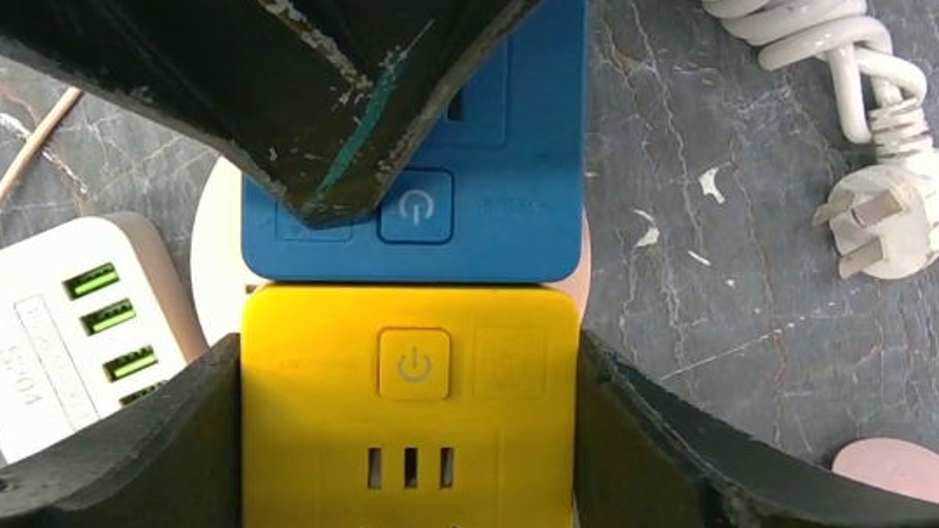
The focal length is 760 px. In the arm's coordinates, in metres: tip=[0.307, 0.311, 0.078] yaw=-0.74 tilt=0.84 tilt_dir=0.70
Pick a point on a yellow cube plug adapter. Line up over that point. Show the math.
Yellow cube plug adapter: at (408, 469)
Going straight down, the gripper lands at: (411, 345)
Gap right in the picture ≈ -0.003 m
Gap up in the picture ≈ -0.019 m
Picture right, in the arm's axes = (cos(yaw), sin(yaw)) = (cos(-0.74), sin(-0.74)) = (0.738, -0.674)
Picture up, in the arm's axes = (-sin(yaw), cos(yaw)) = (0.674, 0.738)
Move = gap right · picture right + gap up · picture up = -0.003 · (0.738, -0.674) + (-0.019) · (0.674, 0.738) = (-0.015, -0.012) m
Target = tip + move = (0.307, 0.311) + (-0.015, -0.012) = (0.292, 0.299) m
Length of the move = √((-0.015)² + (-0.012)²) = 0.019 m
Lined up to begin with (within 0.02 m)? 0.019 < 0.02, so yes
